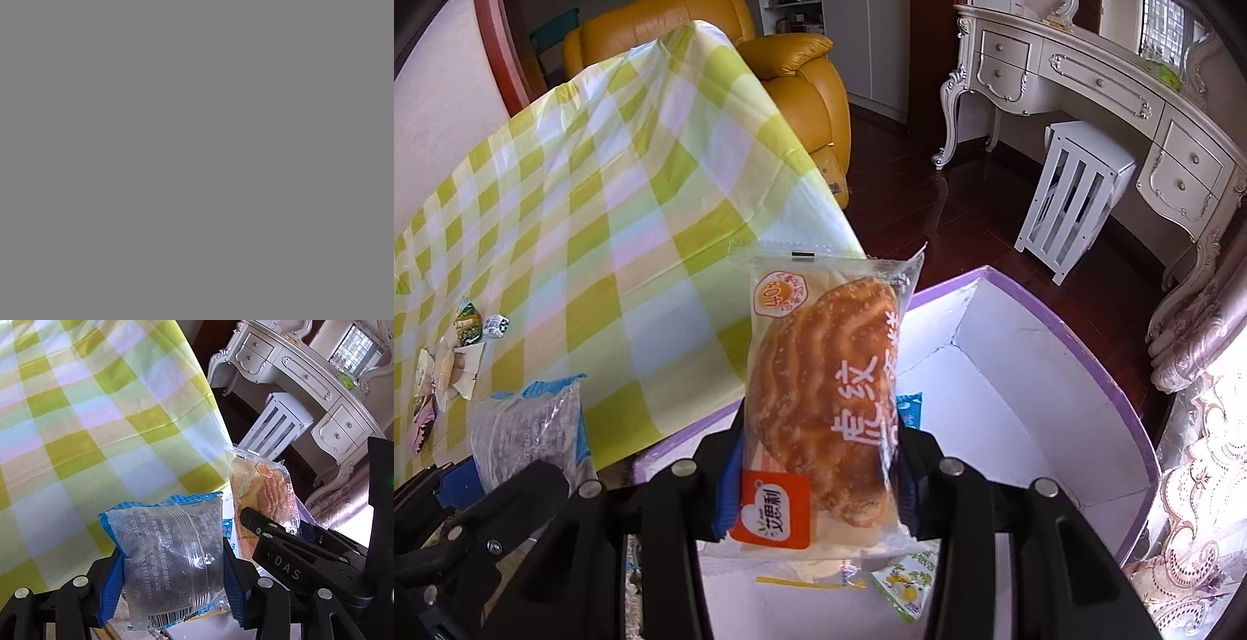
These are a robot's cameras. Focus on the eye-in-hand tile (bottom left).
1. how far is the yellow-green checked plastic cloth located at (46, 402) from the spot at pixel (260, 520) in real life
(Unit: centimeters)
approx. 29.9 centimeters
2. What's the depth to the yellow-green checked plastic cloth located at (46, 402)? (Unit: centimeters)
approx. 21.5 centimeters
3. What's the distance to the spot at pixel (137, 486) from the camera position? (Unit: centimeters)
approx. 20.5 centimeters
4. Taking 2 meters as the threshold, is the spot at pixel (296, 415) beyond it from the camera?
no
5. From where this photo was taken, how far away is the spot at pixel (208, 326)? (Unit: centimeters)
approx. 126.9 centimeters
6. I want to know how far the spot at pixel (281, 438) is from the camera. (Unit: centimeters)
approx. 110.0 centimeters
